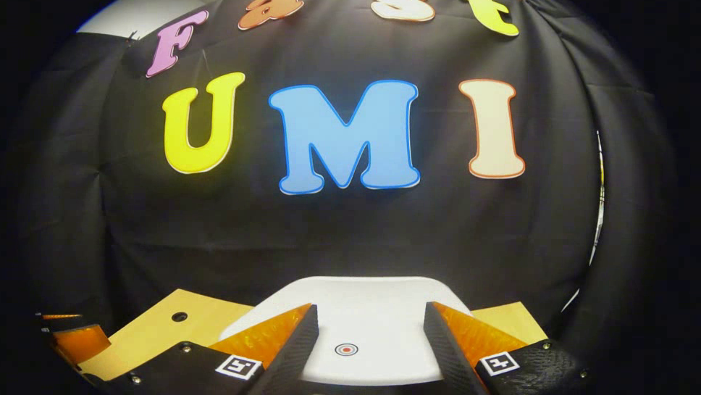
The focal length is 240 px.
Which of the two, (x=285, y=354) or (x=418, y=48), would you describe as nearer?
(x=285, y=354)

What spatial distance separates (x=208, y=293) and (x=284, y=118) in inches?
25.91

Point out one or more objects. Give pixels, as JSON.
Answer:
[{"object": "lid", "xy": [377, 320]}]

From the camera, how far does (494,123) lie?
45.4 centimetres

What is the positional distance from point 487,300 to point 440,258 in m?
0.234

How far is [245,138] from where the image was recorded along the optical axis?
506 mm

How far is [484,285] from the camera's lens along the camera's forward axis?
20.48 inches

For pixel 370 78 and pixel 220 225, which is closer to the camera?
pixel 370 78

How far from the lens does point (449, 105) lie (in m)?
0.459

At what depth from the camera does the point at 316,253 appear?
55.0 centimetres

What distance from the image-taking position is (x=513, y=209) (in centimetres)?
48.6

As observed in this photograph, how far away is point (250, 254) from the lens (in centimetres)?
56.5

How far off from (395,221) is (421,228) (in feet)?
0.217

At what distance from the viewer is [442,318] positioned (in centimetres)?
11.3

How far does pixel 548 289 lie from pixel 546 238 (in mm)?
210

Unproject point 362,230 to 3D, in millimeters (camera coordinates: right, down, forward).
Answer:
(27, 85, 531)

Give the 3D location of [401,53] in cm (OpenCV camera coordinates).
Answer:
(10.7, -38.7, 43.7)
